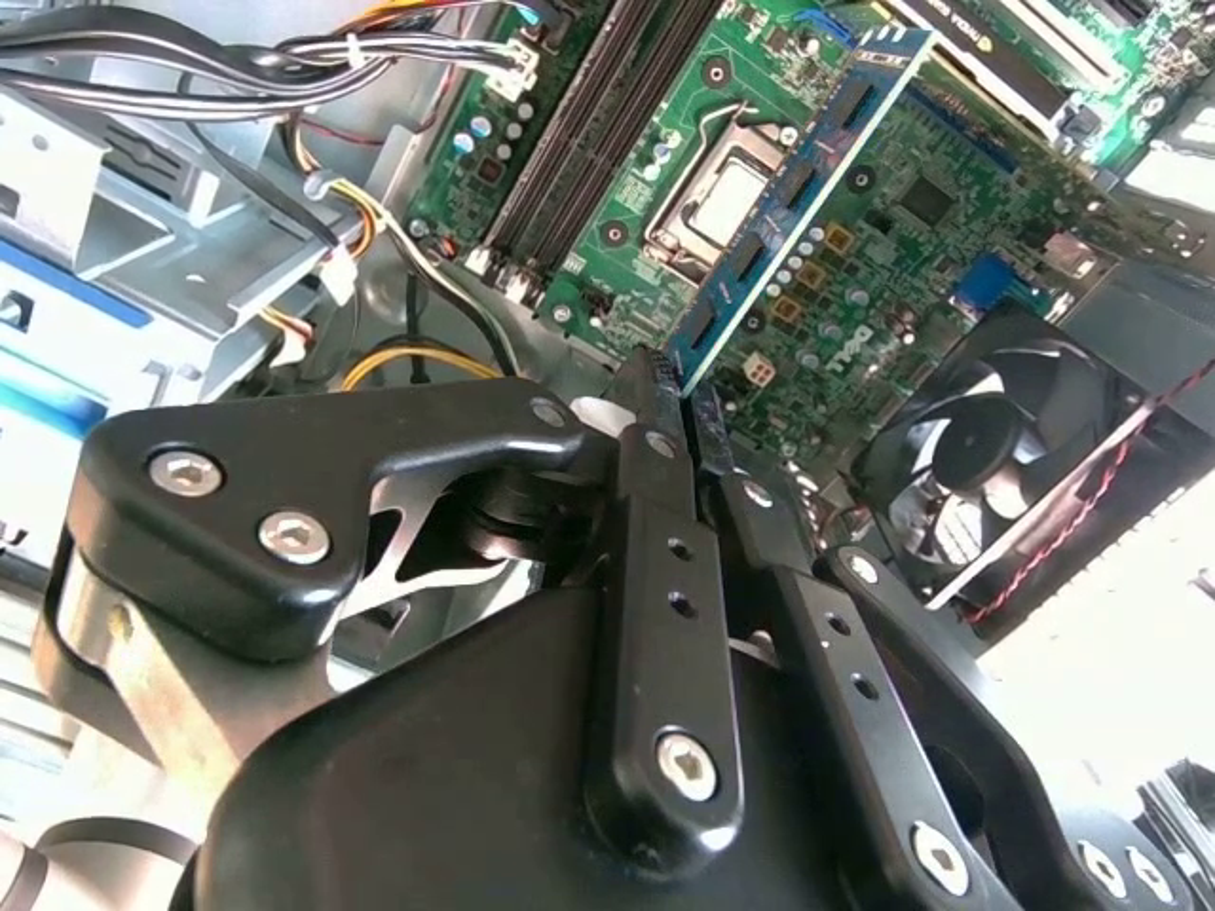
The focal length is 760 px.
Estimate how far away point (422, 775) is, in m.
0.062
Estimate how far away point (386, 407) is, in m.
0.100
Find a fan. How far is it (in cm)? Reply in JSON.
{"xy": [1010, 418], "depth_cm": 25.3}
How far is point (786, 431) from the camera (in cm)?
37.2
